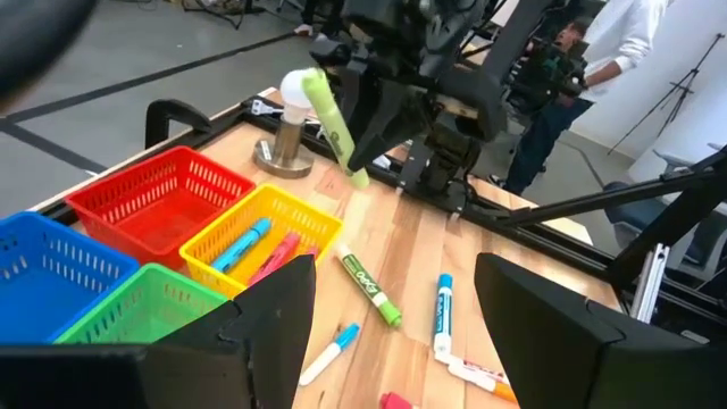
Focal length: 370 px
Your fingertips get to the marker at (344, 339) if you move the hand 32 millimeters to the left, 195 millimeters down and 206 millimeters forward.
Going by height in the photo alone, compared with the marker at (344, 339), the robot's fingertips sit higher.
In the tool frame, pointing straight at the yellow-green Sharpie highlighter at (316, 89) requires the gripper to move up.
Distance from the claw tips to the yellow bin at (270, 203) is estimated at 373 millimeters.
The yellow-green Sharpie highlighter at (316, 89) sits 175 millimeters from the gripper's fingertips.
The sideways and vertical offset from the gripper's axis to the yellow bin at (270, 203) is 130 millimeters to the left and 96 millimeters down.
